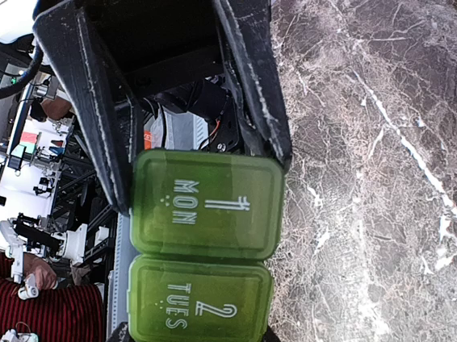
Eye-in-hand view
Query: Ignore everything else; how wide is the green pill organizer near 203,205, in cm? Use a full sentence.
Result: The true width of the green pill organizer near 203,205 is 2.7 cm.
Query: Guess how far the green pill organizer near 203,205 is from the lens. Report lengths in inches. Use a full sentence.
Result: Seen from the camera, the green pill organizer near 203,205 lies at a depth of 2.8 in.
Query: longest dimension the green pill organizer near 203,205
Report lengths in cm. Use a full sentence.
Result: Based on the photo, the length of the green pill organizer near 203,205 is estimated at 4.0 cm.
